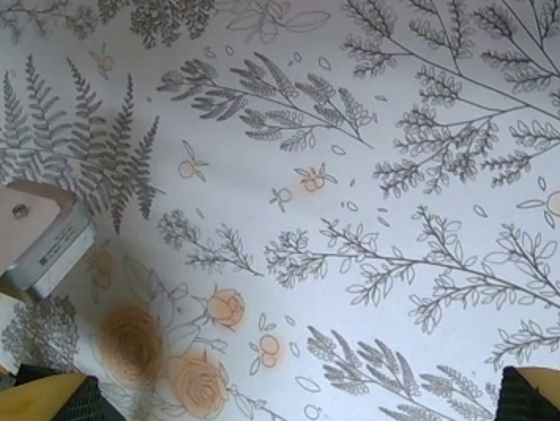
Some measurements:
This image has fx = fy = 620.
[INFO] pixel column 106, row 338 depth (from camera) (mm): 310
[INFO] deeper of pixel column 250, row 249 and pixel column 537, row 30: pixel column 250, row 249
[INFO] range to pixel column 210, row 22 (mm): 279
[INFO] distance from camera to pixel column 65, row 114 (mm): 321
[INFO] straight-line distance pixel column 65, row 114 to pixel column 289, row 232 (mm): 143
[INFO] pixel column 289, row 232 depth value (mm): 263
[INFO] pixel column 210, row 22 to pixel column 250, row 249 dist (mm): 105
